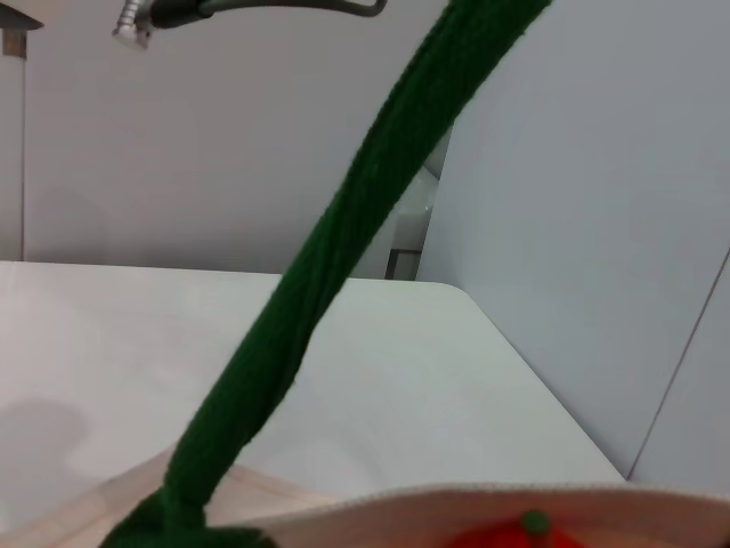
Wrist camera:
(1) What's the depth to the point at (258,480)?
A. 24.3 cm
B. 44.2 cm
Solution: B
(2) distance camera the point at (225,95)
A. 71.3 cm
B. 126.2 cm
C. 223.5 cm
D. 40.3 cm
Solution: A
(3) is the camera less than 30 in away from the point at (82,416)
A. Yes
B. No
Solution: A
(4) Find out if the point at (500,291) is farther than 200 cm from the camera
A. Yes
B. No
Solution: B
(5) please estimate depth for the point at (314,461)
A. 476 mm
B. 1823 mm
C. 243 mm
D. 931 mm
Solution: A
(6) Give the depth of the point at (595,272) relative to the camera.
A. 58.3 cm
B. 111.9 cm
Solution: A
